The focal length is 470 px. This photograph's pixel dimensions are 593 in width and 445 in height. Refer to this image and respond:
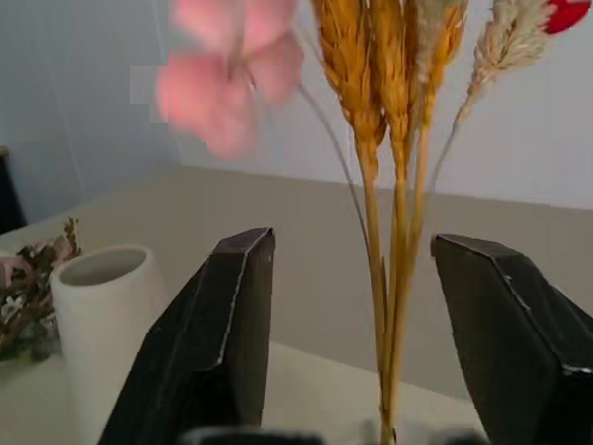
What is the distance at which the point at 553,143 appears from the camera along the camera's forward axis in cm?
59.9

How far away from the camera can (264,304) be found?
93mm

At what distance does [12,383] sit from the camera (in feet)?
1.384

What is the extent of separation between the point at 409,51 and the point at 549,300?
0.063 m

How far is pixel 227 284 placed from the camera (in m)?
0.073

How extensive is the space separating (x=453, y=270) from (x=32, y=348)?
47.0 centimetres

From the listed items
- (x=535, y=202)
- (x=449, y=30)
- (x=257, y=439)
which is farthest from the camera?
(x=535, y=202)

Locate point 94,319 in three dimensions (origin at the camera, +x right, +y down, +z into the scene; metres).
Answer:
(-0.111, 0.053, 0.267)

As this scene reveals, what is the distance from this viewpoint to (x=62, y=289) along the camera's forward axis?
26.9 cm

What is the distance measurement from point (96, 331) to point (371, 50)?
0.757 feet

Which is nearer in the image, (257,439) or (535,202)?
(257,439)

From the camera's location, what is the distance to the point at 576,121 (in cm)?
57.5

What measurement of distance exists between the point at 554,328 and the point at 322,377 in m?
0.349

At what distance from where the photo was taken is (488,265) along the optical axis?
0.078 meters

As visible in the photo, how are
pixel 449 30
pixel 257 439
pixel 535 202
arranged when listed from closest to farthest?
pixel 257 439 < pixel 449 30 < pixel 535 202

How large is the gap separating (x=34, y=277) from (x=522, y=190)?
23.54 inches

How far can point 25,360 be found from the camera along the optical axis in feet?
1.475

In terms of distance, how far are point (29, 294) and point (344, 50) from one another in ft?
1.425

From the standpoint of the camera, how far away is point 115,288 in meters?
0.270

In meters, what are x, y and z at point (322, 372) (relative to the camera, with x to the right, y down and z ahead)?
(0.022, 0.125, 0.399)

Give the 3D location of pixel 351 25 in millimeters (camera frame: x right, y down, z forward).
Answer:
(12, -44, 102)
